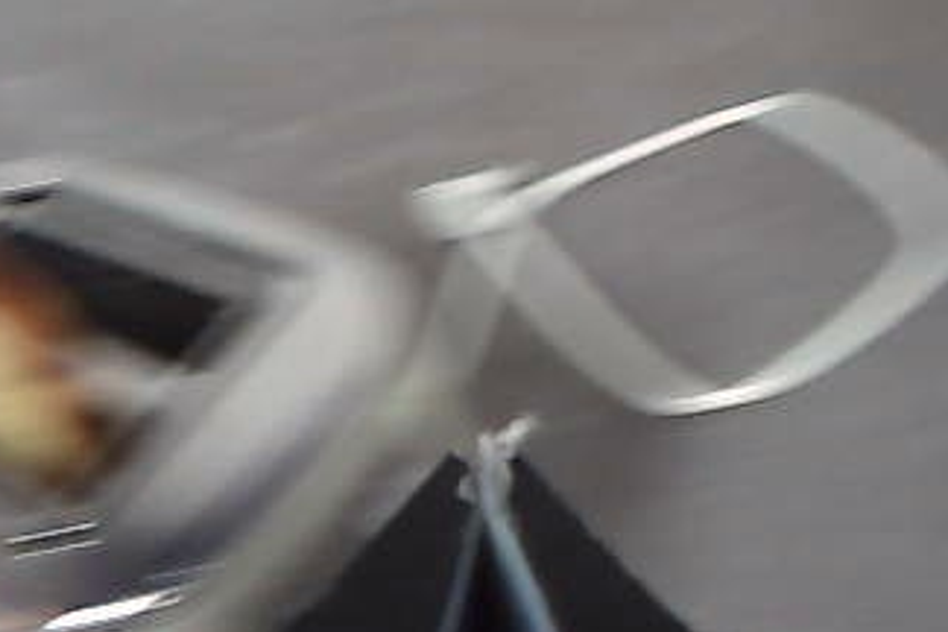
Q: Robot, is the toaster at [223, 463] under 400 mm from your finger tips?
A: Yes.
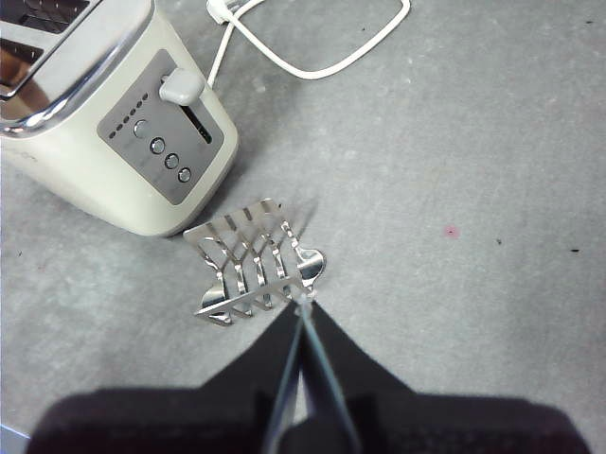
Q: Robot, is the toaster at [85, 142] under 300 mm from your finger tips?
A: Yes.
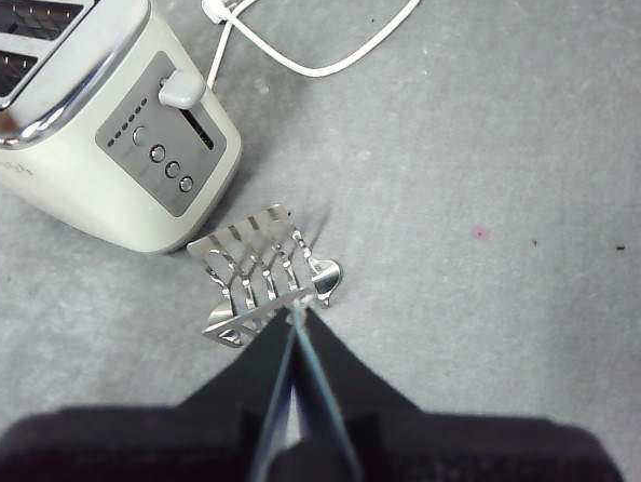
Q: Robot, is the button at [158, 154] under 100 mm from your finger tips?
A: No.
